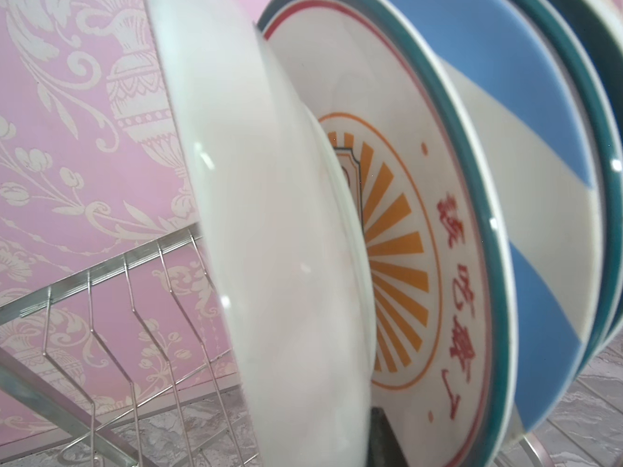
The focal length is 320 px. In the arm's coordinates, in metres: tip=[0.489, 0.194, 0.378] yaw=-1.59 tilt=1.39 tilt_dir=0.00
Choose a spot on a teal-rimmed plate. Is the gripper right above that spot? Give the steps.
Teal-rimmed plate: pixel (612, 245)
Going straight down, the gripper lands: below the picture
Gap right in the picture ≈ 0.074 m
Gap up in the picture ≈ 0.016 m
Picture right, in the arm's axes = (cos(yaw), sin(yaw)) = (cos(-1.59), sin(-1.59)) = (-0.019, -1.000)
Picture up, in the arm's axes = (-sin(yaw), cos(yaw)) = (1.000, -0.019)
Move = gap right * picture right + gap up * picture up = 0.074 * (-0.019, -1.000) + 0.016 * (1.000, -0.019) = (0.015, -0.074) m
Target = tip + move = (0.489, 0.194) + (0.015, -0.074) = (0.504, 0.120) m
Distance to move = sqrt(0.015^2 + (-0.074)^2) = 0.076 m
Lined up (within 0.02 m)? 0.076 >= 0.02, so no
